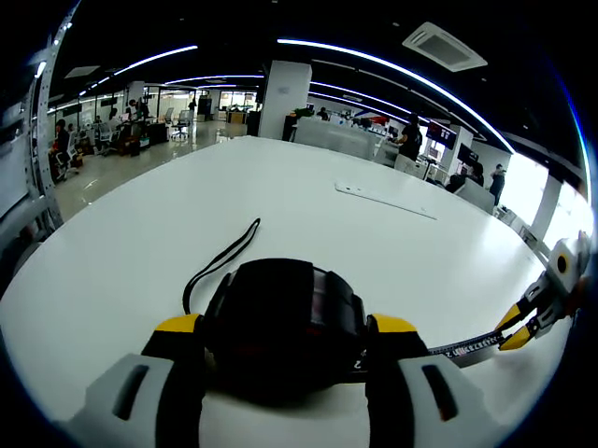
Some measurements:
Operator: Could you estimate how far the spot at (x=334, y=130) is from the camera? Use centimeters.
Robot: I'd say 97.9 centimeters.
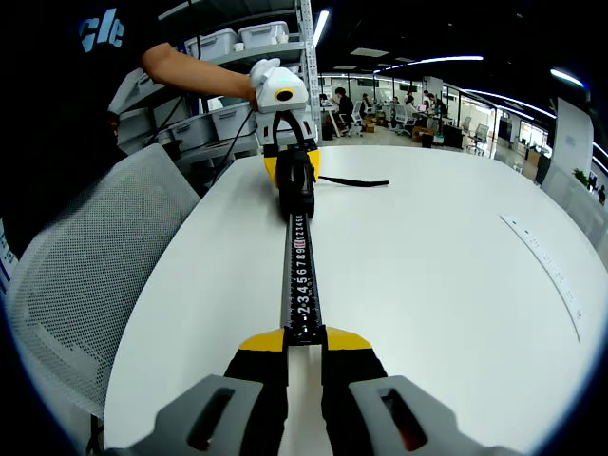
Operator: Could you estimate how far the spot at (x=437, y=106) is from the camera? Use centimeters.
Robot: I'd say 347.8 centimeters.
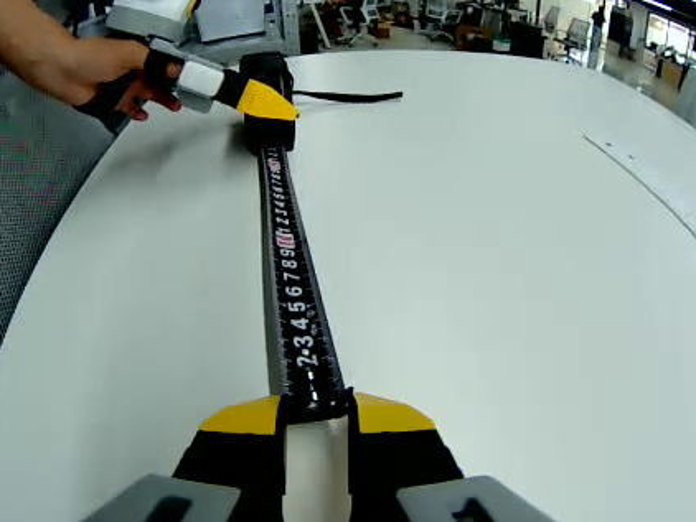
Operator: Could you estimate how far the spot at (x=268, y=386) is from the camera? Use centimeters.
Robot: I'd say 14.6 centimeters.
